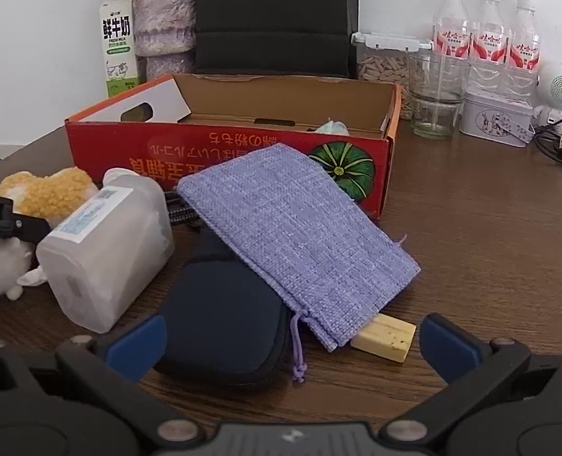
Say the depth of the surface at <543, 349>. Reply in plain English.
Answer: The image puts the surface at <543, 349> at a depth of 19 centimeters.
When you look at this picture and think about how far things are from the camera, which would you say is nearer, the surface at <316, 112> or the surface at <39, 191>? Reply in plain English.
Answer: In this photo, of the surface at <316, 112> and the surface at <39, 191>, the one closer to the camera is the surface at <39, 191>.
The surface at <263, 60> is less than 40 centimeters from camera, true?
Answer: No
Verify: the surface at <337, 198> has smaller depth from the camera than the surface at <369, 197>.
Answer: Yes
the depth at the surface at <348, 249>? Reply in plain English.
Answer: The surface at <348, 249> sits 23 centimeters from the camera.
